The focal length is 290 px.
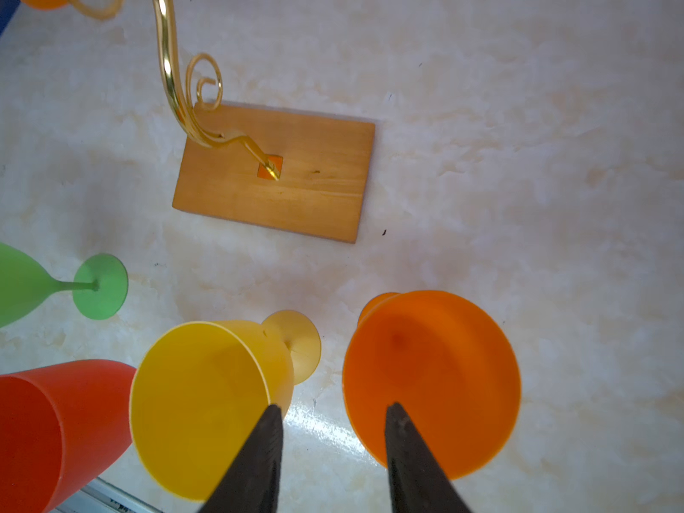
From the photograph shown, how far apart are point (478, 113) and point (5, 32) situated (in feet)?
2.154

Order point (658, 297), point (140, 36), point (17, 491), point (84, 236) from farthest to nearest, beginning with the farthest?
1. point (140, 36)
2. point (84, 236)
3. point (658, 297)
4. point (17, 491)

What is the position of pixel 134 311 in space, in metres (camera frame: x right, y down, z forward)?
(-0.250, 0.061, 0.333)

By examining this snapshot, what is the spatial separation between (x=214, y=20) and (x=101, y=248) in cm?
30.6

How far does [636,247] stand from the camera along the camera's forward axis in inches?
11.53

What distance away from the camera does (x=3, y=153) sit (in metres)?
0.374

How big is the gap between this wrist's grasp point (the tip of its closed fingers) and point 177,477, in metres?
0.120

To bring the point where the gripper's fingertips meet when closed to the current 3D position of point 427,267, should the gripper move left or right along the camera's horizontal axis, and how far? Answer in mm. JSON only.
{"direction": "right", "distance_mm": 94}

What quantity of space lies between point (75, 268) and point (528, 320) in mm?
526

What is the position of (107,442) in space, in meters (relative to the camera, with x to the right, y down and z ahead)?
(-0.153, 0.113, 0.179)

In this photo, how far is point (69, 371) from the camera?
0.599ft

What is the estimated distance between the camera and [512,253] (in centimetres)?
30.2

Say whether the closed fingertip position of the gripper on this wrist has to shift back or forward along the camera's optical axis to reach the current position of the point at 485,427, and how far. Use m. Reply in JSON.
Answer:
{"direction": "forward", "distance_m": 0.046}

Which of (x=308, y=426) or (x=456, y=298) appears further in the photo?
(x=308, y=426)

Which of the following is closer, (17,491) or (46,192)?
(17,491)

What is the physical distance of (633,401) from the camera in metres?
0.280

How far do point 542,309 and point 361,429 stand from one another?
246mm

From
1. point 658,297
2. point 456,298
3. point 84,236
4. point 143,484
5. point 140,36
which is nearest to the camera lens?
point 456,298

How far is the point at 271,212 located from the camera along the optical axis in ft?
1.015

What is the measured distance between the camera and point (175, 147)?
35.0 cm

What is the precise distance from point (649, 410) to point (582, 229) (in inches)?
6.55

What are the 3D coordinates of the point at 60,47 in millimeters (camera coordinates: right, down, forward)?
(-391, -271, 382)

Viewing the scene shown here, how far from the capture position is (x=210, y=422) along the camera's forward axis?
19.2 centimetres

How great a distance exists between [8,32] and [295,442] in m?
0.654

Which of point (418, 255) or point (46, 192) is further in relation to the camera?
point (46, 192)

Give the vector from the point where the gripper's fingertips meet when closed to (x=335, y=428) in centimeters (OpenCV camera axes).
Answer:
(-0.4, 11.7, 20.5)

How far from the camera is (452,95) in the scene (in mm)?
325
